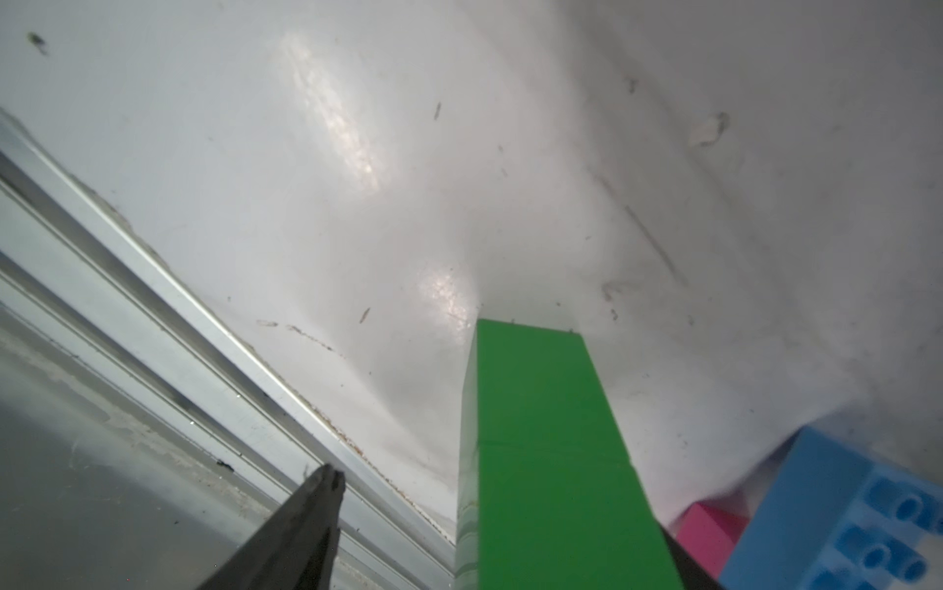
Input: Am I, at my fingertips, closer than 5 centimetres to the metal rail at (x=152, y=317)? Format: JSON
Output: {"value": false}
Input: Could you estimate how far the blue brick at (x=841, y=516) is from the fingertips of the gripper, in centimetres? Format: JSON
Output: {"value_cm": 11.5}
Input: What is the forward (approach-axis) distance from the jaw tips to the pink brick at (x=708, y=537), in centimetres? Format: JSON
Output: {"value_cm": 1.7}
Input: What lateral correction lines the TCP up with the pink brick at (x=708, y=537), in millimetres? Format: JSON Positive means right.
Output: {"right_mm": 100}
